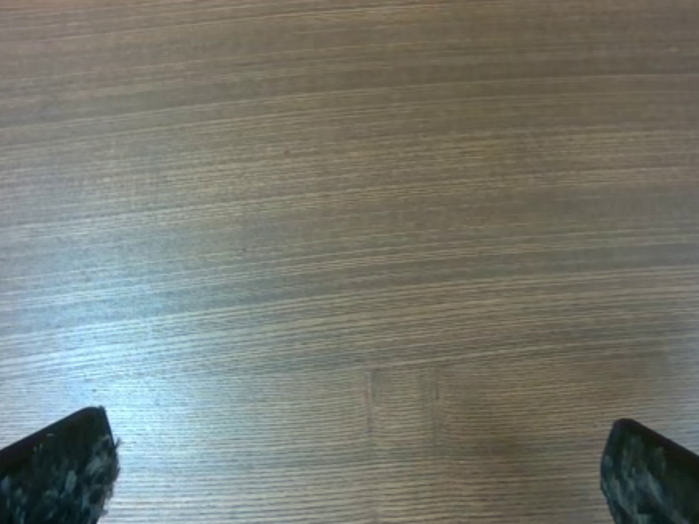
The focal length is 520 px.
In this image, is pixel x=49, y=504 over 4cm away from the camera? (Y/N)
Y

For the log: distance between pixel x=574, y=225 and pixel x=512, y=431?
13.0cm

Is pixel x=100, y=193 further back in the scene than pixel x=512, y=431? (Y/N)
Y

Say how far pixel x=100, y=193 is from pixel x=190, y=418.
15.5cm

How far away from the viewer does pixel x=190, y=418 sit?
29.2cm

